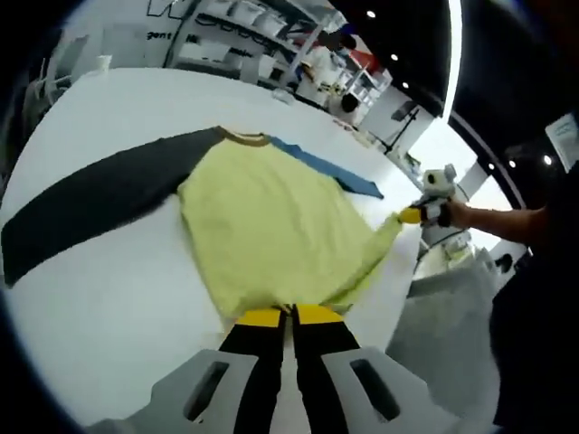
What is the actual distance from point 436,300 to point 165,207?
476 millimetres

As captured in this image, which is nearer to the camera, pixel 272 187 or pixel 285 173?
pixel 272 187

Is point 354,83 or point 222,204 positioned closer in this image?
point 222,204

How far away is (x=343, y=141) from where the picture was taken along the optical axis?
0.956 metres

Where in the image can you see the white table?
[109,307]

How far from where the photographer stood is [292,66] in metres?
2.001

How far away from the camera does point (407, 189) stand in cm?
116.0

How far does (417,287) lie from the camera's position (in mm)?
346

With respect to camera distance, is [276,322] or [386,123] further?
[386,123]

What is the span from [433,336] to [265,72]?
9.031 feet

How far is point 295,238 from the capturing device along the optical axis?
25.6cm

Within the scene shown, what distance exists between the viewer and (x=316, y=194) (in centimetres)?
36.5

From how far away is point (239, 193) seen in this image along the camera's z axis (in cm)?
25.4

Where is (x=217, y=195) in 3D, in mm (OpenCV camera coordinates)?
(-95, -26, 227)

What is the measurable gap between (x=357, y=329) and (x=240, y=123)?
49.6 cm

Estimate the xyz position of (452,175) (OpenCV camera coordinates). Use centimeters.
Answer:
(35.8, -9.1, 31.4)

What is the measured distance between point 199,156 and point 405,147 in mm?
5855

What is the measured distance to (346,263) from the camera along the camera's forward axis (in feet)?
0.906
